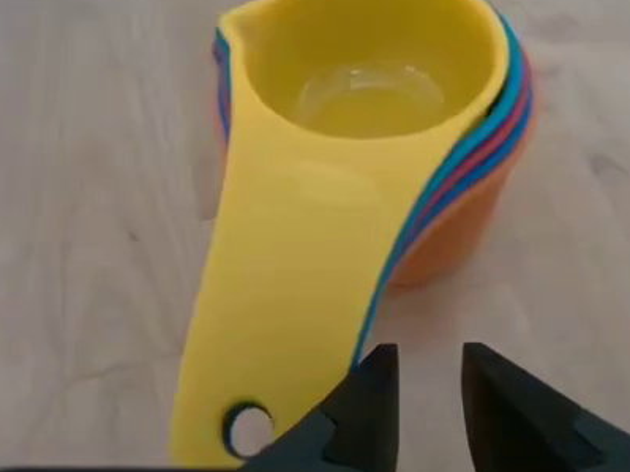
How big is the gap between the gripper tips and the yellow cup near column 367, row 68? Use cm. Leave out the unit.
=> 8.8
